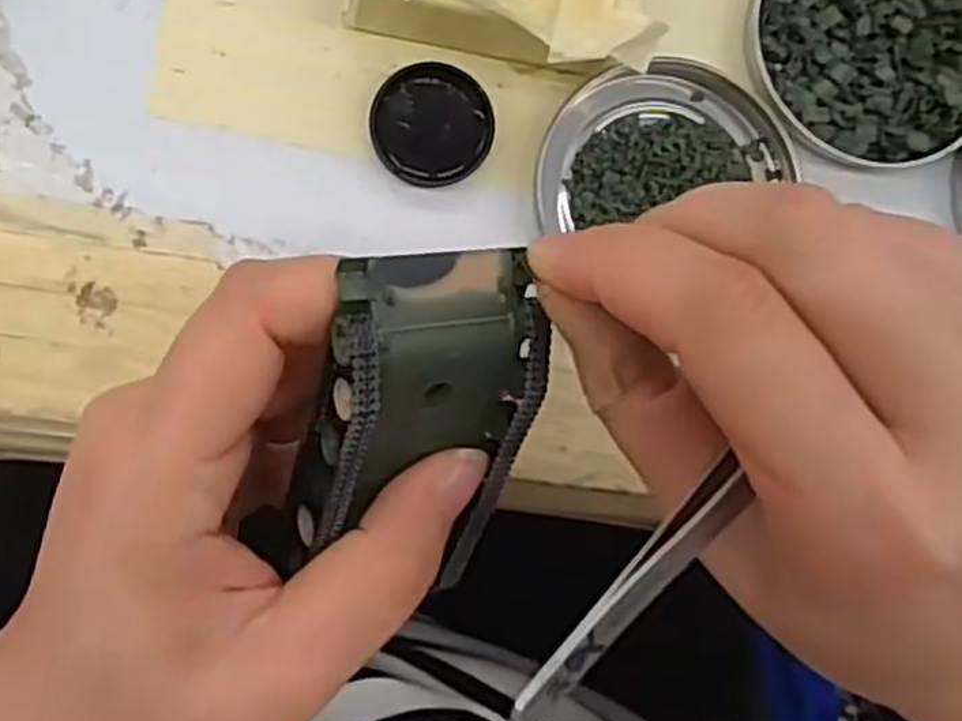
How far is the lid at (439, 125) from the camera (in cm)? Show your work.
Edge pixels: (367, 125), (494, 125)
True size ≈ 3.7 cm
Apparent size = 494 - 367 = 127 px
Focal length ≈ 940 px
Distance from the camera = focal length * true size / apparent size = 940 * 3.7 / 127 = 27.4 cm
